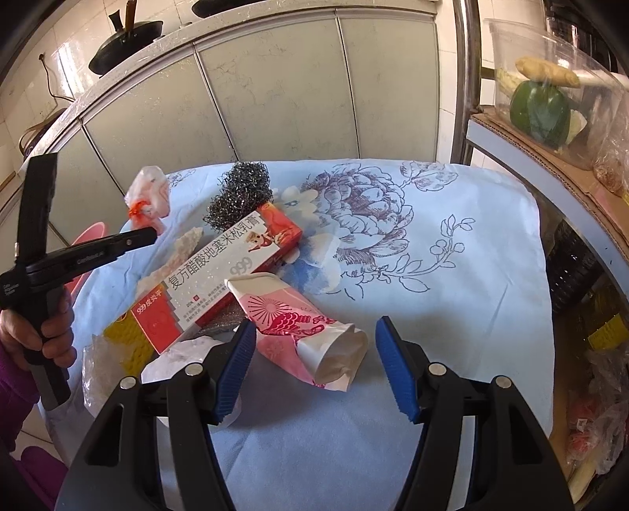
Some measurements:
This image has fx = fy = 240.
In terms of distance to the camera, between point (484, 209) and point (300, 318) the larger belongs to point (484, 209).
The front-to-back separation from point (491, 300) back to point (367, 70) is 434 mm.
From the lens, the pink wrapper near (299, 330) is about 117 mm away.
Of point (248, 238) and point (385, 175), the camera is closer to point (248, 238).
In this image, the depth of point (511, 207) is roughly 157 mm.
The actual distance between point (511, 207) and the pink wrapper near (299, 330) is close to 202 mm.
